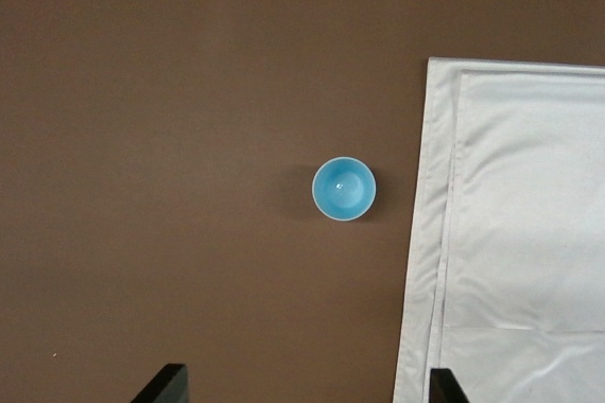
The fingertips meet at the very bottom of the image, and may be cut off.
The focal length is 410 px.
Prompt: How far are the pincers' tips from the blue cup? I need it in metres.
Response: Something like 0.427 meters.

